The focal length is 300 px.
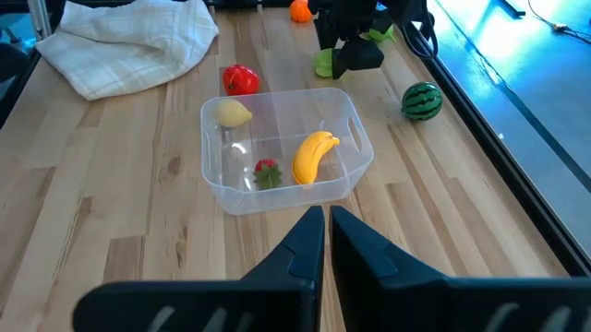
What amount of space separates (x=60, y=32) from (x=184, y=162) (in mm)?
418

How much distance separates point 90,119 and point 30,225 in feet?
0.58

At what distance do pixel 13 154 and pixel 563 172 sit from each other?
8.370ft

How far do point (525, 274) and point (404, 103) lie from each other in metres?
0.29

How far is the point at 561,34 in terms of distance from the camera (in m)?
2.99

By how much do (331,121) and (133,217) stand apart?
31.2 cm

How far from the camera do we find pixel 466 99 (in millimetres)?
543

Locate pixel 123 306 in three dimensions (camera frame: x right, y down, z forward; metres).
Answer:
(-0.021, 0.017, 0.036)

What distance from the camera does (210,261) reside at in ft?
1.14

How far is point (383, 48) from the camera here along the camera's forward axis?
64.5cm

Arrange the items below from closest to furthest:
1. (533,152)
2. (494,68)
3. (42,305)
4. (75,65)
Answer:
(42,305) < (75,65) < (533,152) < (494,68)

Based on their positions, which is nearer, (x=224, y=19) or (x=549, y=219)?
(x=549, y=219)

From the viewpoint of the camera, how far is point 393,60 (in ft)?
2.04

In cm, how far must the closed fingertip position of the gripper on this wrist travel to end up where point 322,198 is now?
29.5

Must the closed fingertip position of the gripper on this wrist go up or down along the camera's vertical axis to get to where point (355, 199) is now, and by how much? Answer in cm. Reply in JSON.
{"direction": "down", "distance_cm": 2.6}

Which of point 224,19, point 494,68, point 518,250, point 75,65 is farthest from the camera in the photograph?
point 494,68

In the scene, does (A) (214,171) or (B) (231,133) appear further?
(B) (231,133)

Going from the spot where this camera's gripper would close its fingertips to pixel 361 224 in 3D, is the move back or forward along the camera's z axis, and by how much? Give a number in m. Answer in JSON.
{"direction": "back", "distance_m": 0.021}

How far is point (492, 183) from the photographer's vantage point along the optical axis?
45.0 cm

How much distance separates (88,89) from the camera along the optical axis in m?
0.47

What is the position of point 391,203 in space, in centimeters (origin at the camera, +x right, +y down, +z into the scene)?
(12.8, 4.9, 41.4)

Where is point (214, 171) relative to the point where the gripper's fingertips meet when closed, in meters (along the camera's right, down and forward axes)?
(-0.123, -0.013, 0.292)

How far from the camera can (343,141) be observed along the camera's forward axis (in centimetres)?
46.7

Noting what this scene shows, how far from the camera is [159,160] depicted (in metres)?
0.42

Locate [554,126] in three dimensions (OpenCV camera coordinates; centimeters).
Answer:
(185.1, -29.6, 215.4)

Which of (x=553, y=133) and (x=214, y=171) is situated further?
(x=553, y=133)

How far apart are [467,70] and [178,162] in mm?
2749
